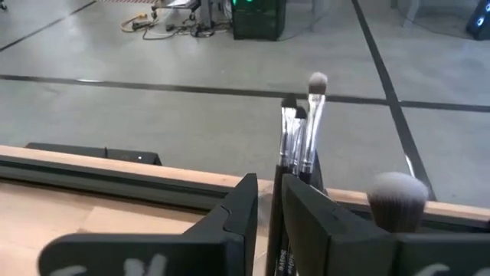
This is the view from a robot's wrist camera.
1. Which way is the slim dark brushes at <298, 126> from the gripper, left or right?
That's right.
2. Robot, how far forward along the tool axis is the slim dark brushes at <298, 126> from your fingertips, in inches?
Roughly 1.1 in.
